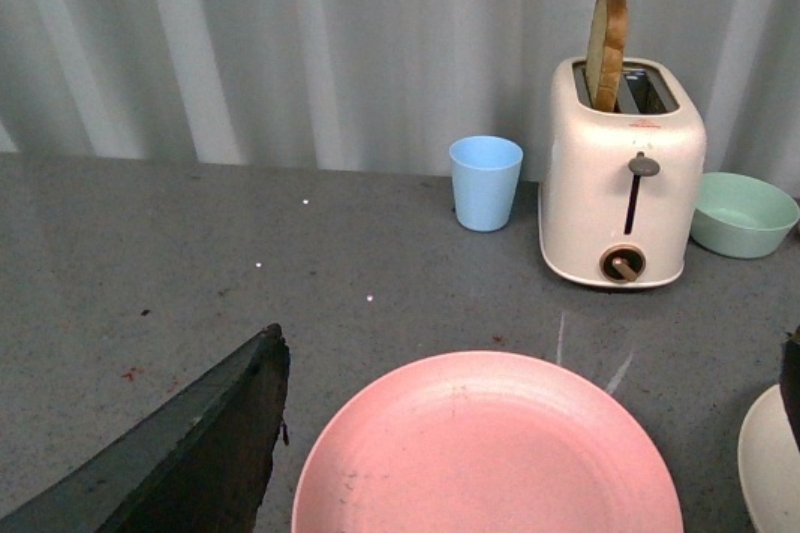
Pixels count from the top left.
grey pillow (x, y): Not in frame
pink plate position in the image: (487,475)
